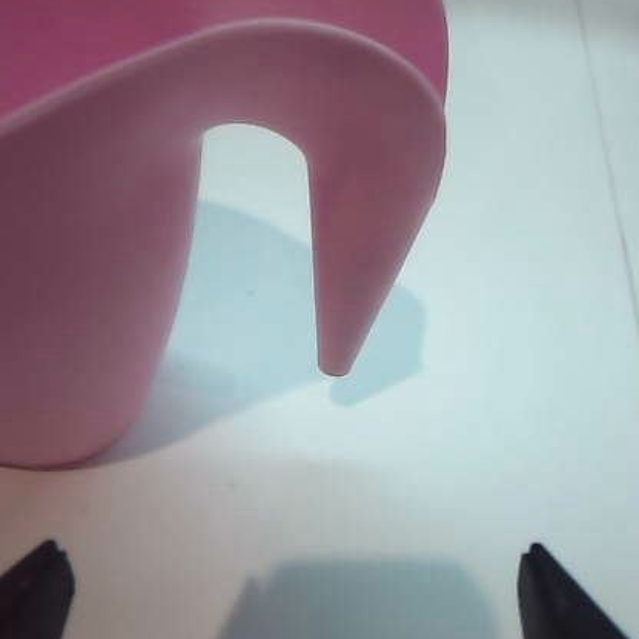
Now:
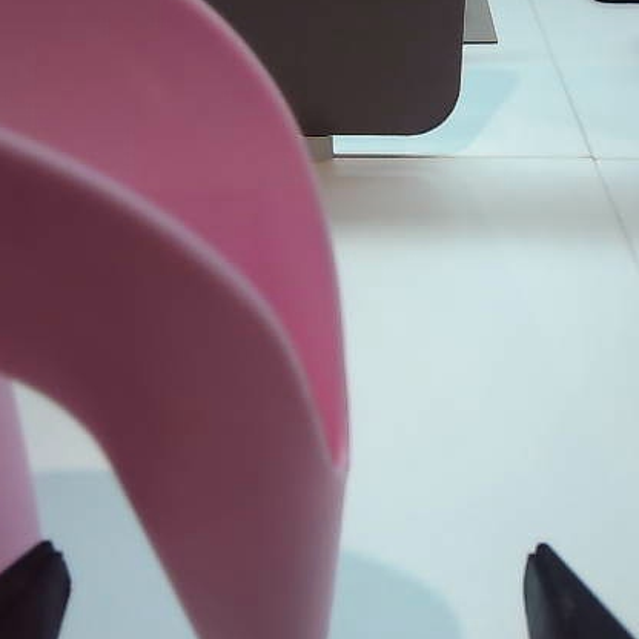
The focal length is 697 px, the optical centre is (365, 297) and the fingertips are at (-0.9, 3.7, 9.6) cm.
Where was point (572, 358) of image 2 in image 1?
[522, 130]
